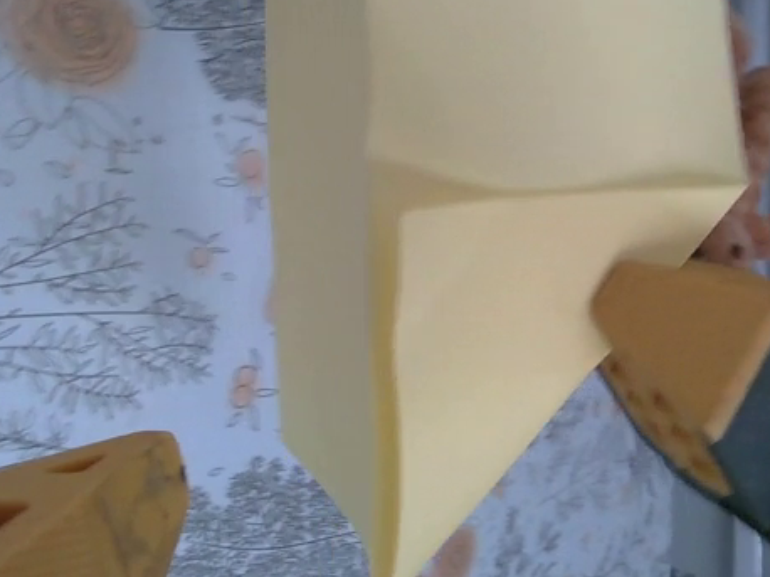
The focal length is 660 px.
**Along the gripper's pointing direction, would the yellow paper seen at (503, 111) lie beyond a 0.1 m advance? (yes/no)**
no

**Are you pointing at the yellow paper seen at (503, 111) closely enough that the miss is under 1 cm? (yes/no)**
no

